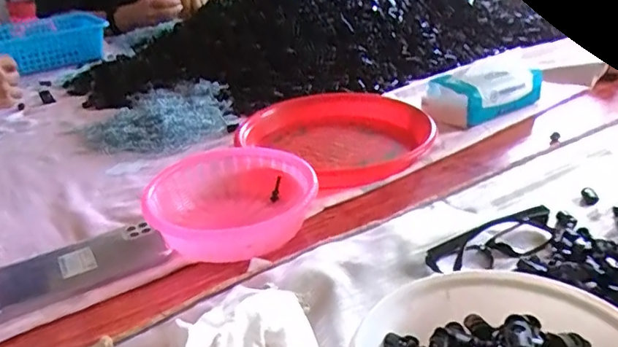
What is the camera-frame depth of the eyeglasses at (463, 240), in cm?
47.3
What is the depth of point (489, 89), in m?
0.73
